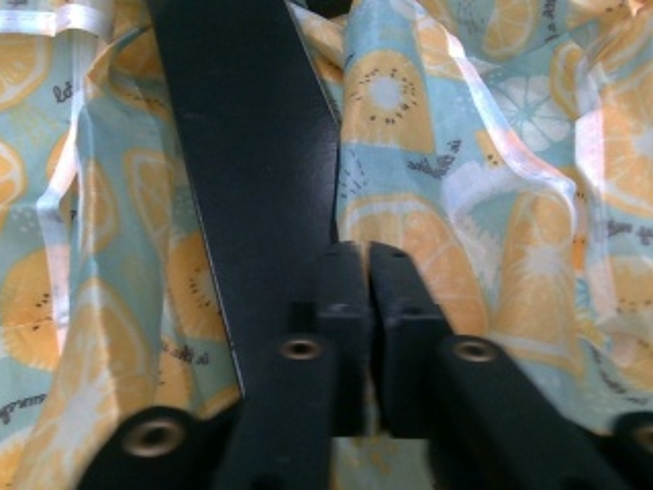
So how far away from us is the surface at <335, 327> in this picture (centimetres)? Use a full sentence.
From where the picture was taken, the surface at <335, 327> is about 7.6 cm away.
Is the surface at <486, 374> farther from the camera than the surface at <317, 239>? True or false?
False.
The case located at <245, 154> — depth (centimetres)? Use a full sentence.
Looking through the camera, the case located at <245, 154> is about 13.4 cm away.
